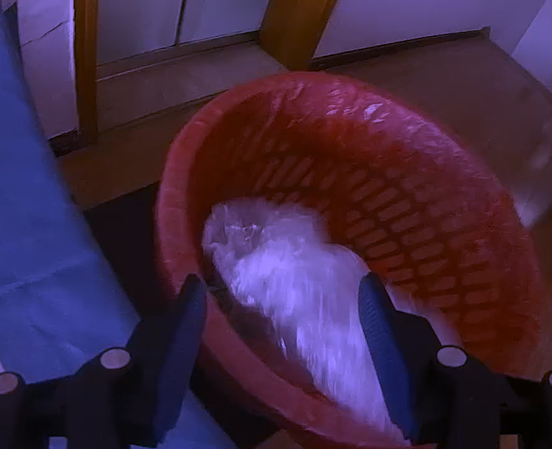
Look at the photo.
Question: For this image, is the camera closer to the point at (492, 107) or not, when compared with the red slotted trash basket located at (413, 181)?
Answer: no

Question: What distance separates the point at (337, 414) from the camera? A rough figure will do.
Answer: I'd estimate 16 cm.

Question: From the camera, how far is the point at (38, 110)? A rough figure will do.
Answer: The camera is 88 cm from the point at (38, 110).

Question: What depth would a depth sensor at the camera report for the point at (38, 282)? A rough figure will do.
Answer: Its depth is about 15 cm.

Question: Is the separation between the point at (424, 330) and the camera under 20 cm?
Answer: yes

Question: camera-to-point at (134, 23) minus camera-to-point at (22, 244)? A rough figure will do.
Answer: My estimate is 104 cm.

